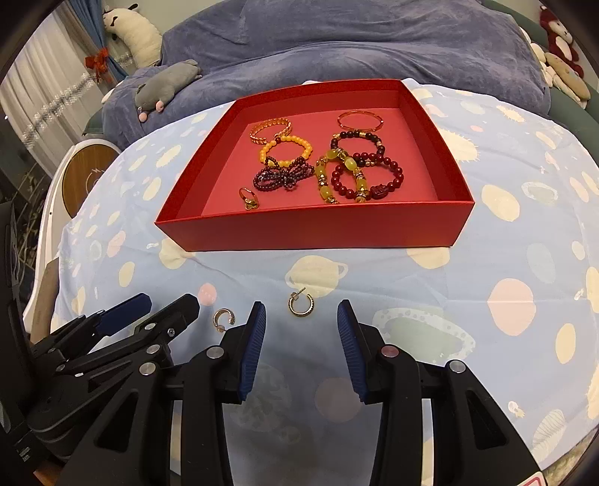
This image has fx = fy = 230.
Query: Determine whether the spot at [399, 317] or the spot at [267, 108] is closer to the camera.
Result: The spot at [399, 317]
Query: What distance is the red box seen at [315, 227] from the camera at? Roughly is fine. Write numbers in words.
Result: One hundred fifty-one millimetres
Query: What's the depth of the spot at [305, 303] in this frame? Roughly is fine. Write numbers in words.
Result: One hundred fifty-seven millimetres
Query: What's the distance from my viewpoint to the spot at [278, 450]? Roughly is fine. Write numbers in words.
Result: One hundred seven millimetres
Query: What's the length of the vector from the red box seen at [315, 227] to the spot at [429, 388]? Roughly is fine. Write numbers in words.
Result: One hundred fifteen millimetres
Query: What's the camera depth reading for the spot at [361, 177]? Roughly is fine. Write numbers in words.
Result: One hundred ninety-four millimetres
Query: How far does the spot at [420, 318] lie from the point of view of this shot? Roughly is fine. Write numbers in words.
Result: One hundred thirty-two millimetres
